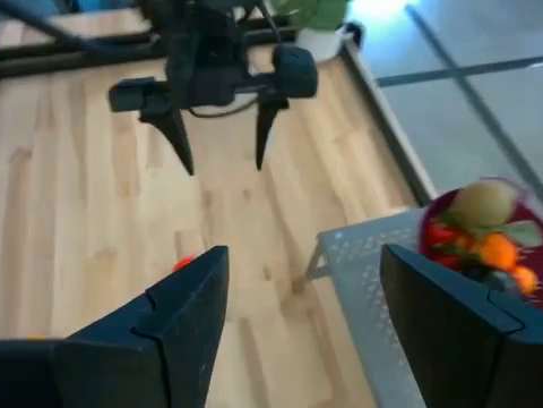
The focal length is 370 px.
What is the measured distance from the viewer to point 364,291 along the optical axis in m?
0.408

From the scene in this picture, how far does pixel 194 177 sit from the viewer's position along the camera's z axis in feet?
2.082

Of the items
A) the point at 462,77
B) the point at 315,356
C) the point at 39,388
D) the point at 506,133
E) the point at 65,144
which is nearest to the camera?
the point at 39,388

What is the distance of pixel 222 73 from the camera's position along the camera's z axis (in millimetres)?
265

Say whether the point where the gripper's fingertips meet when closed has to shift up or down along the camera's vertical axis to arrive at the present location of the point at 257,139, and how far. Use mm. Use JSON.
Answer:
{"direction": "up", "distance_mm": 80}

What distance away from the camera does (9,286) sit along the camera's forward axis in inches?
20.90

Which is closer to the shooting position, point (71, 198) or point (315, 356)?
point (315, 356)

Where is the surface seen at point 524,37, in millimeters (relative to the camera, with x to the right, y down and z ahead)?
(1586, -1039, 2260)

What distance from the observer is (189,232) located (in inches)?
22.95

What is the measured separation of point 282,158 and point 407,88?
1606 millimetres

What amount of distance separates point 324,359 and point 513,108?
2039mm

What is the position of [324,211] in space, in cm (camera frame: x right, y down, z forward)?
(8.7, 1.2, 61.1)

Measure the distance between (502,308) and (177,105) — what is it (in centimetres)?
26.1

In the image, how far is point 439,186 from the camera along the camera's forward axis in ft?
5.473

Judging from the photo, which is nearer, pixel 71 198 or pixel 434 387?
pixel 434 387

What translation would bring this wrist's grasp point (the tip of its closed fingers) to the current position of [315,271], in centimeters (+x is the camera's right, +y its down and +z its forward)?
(5.3, 8.3, 44.6)

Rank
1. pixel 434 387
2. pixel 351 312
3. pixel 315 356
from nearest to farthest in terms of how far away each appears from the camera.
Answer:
1. pixel 434 387
2. pixel 351 312
3. pixel 315 356

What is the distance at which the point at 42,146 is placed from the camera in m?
0.654

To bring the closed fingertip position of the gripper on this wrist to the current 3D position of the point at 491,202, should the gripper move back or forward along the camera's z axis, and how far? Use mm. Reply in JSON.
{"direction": "forward", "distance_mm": 239}

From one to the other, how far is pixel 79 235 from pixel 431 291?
0.596 meters

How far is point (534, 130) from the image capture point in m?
1.876

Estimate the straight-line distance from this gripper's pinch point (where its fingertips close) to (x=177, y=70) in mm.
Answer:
208

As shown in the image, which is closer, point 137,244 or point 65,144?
point 137,244

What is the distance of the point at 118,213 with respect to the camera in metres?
0.594

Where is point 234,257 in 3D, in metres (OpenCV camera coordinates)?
(-0.056, 0.081, 0.565)

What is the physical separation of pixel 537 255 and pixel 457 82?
197.0 cm

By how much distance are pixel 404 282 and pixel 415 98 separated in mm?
2088
